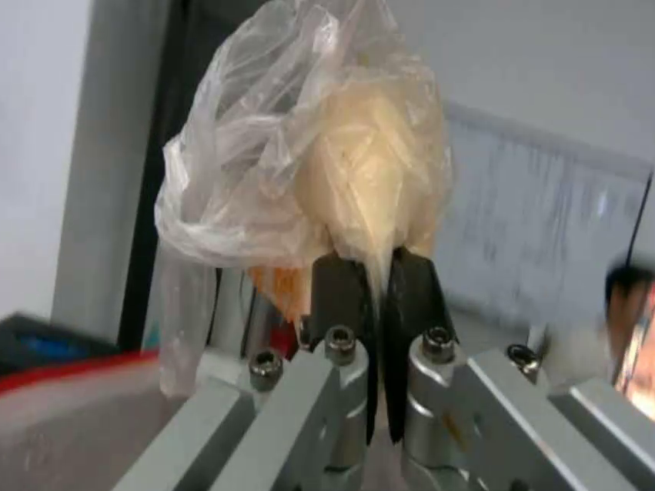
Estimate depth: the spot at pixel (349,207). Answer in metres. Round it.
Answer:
about 0.12 m
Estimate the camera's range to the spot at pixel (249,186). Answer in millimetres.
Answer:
about 129 mm
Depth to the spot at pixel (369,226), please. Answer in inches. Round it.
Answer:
about 5 in
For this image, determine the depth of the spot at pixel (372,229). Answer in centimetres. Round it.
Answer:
about 12 cm
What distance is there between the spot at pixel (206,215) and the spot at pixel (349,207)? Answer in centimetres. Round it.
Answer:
about 5 cm
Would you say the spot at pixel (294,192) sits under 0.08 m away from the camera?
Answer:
no
